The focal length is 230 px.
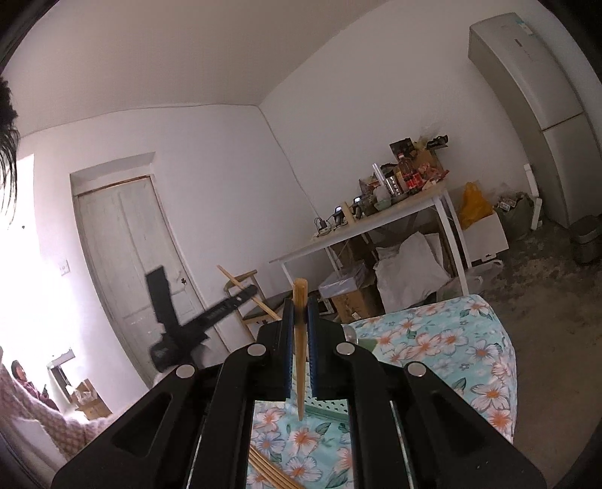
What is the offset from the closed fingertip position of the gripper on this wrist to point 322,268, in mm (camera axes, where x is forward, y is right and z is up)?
(2543, 286, -186)

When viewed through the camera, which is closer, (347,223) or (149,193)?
(347,223)

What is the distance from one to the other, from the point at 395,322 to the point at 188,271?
1.812m

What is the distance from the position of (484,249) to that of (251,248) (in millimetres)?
2081

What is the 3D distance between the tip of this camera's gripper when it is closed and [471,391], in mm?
305

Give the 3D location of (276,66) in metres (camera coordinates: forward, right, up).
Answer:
(2.205, -0.261, 2.260)

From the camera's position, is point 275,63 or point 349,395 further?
point 275,63

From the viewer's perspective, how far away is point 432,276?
1433 mm

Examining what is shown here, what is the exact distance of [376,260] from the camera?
1911 mm

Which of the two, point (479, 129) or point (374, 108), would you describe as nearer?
point (479, 129)

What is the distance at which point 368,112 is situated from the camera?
2036mm

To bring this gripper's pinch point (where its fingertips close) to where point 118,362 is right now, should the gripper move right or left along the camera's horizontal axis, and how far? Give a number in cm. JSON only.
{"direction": "left", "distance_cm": 126.6}

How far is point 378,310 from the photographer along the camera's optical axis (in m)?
1.611

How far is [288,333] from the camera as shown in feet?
0.294

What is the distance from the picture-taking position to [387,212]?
1064mm

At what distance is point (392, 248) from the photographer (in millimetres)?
1687

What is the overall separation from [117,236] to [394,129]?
2.749m

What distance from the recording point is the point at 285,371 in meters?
0.071

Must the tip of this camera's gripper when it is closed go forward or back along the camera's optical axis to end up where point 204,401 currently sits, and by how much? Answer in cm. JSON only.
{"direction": "back", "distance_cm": 6.6}

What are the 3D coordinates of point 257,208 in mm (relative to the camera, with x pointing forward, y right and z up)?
(2421, -429, 429)

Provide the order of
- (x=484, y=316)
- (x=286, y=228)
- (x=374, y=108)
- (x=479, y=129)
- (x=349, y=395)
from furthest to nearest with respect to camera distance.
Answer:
1. (x=286, y=228)
2. (x=374, y=108)
3. (x=479, y=129)
4. (x=484, y=316)
5. (x=349, y=395)

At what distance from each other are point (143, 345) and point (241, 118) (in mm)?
2837

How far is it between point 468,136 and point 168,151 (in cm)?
289.4

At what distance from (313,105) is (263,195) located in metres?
1.280

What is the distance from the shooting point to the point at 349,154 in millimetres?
2346

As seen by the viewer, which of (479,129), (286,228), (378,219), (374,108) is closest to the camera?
(378,219)

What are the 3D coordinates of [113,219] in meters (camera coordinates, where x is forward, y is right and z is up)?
(1.544, -1.616, 0.254)
